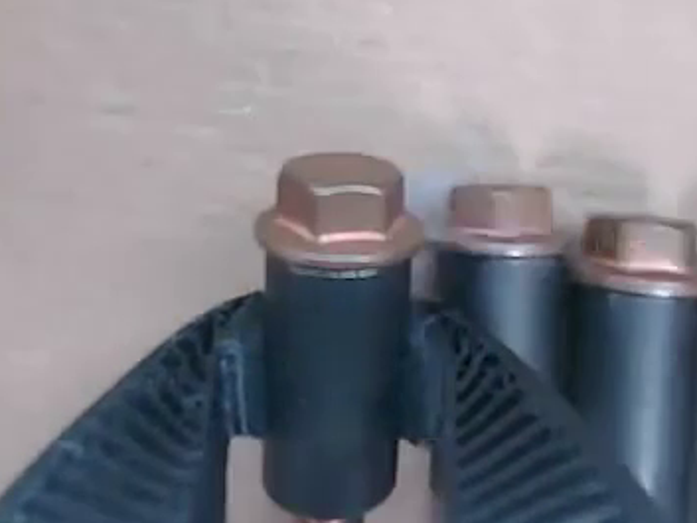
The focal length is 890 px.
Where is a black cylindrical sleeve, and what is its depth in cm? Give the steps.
Position in the image: (330, 316)
Edges: (264, 386), (398, 392)
Apparent size = √((398 - 264)² + (392 - 386)²) = 134 px
Actual size ≈ 1.7 cm
Distance = focal length × actual size / apparent size = 890 × 1.7 / 134 = 11.3 cm
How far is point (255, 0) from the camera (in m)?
0.157
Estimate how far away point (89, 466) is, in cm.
9.0
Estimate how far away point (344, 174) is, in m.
0.112
